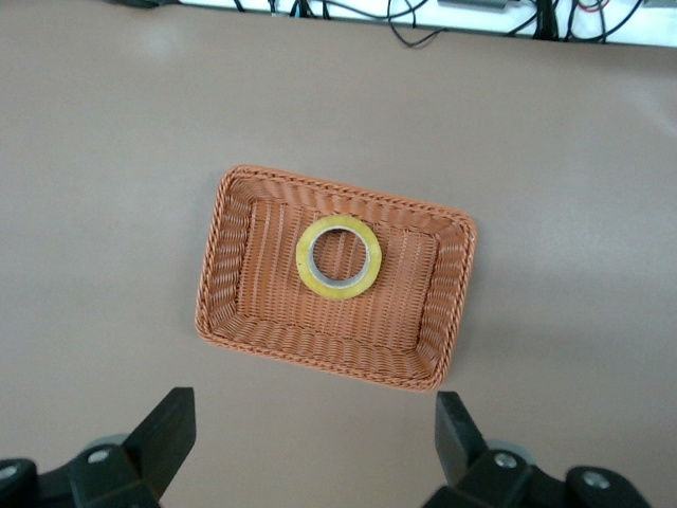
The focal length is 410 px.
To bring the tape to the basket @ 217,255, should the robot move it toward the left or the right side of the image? Left
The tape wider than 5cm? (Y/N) Y
